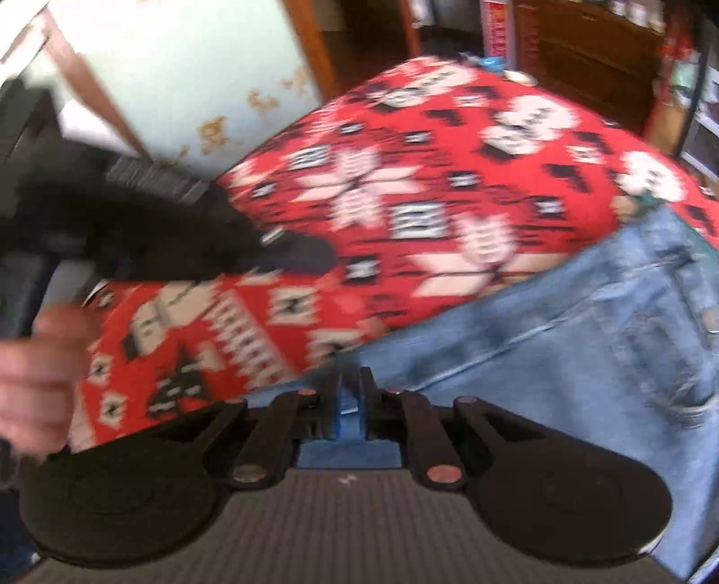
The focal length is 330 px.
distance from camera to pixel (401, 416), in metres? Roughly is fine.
Around 0.08 m
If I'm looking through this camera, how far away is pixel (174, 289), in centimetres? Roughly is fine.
Around 25 cm
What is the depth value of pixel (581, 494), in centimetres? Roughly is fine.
Around 4 cm
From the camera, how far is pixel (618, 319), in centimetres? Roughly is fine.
Around 14 cm
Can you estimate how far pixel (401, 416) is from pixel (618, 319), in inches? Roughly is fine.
Around 6 in
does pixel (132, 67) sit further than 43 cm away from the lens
Yes
